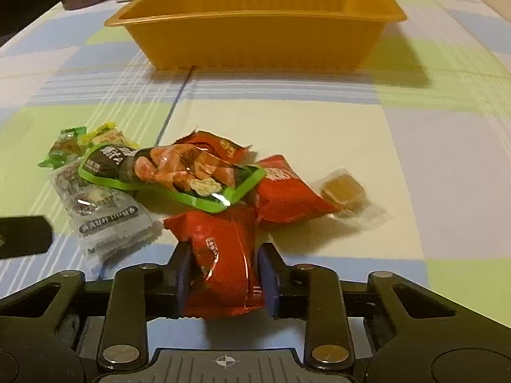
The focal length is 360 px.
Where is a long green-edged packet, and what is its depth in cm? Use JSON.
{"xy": [190, 174], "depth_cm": 17.5}
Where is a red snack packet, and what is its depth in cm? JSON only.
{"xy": [227, 288], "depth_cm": 12.1}
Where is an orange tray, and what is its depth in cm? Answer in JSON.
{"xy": [291, 15], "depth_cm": 26.7}
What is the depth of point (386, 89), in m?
0.287
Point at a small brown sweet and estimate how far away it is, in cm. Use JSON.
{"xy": [343, 192], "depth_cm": 19.2}
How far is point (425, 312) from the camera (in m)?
0.069
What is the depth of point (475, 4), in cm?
46.3
